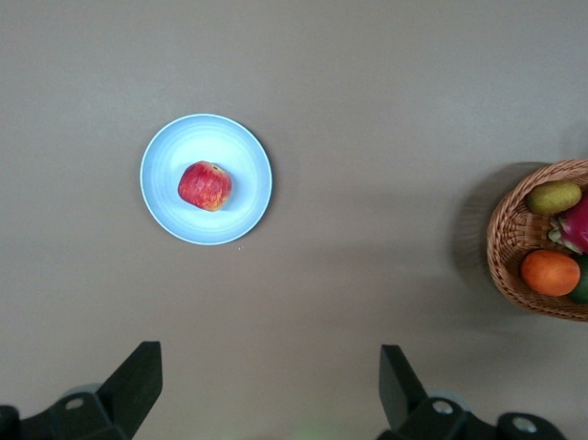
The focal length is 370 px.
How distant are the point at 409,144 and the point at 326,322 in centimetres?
32.5

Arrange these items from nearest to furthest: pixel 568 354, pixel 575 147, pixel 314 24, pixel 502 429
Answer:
pixel 502 429
pixel 314 24
pixel 575 147
pixel 568 354

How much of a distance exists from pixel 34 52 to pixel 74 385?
55.1 centimetres

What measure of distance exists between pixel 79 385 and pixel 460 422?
0.737 meters

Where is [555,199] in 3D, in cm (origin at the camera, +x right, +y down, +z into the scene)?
(37.9, -3.0, 53.1)

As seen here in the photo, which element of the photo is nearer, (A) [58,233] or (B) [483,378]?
(A) [58,233]

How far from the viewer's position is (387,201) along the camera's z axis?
0.599 m

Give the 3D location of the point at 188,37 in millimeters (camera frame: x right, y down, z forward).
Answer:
(-155, -268, 547)

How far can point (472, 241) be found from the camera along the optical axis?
24.17 inches

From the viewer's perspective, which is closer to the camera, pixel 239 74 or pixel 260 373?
pixel 239 74

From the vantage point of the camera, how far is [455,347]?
25.57 inches

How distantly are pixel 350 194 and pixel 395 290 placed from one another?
18.4 cm

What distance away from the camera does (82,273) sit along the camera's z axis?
611 millimetres

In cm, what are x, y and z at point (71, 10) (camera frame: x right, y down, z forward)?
(-32.2, -30.3, 53.7)

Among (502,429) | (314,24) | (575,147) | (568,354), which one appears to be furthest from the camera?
(568,354)

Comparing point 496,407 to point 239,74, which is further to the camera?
point 496,407

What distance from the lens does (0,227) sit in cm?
59.4

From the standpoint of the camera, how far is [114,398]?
113mm

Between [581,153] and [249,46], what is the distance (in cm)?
55.0

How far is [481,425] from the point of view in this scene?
0.105m

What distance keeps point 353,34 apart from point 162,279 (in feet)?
1.603

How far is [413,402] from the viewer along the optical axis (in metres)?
0.113

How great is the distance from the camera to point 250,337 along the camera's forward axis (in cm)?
63.8
